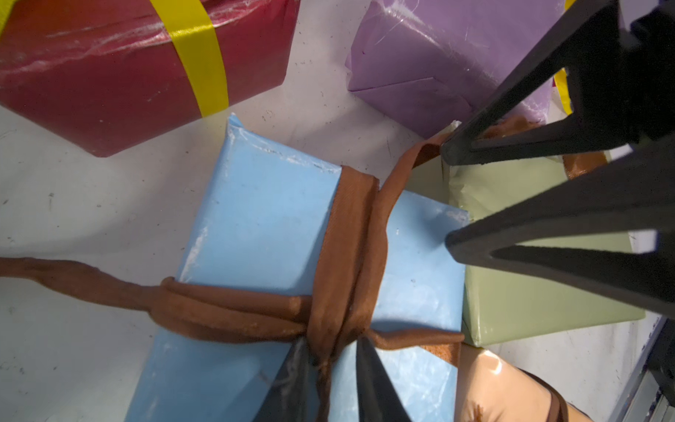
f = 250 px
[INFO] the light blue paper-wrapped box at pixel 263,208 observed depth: 0.102 m
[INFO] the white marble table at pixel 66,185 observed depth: 0.146 m
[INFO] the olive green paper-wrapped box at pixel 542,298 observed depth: 0.158 m
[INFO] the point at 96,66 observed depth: 0.100 m
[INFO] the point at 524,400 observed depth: 0.139 m
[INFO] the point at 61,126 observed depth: 0.113 m
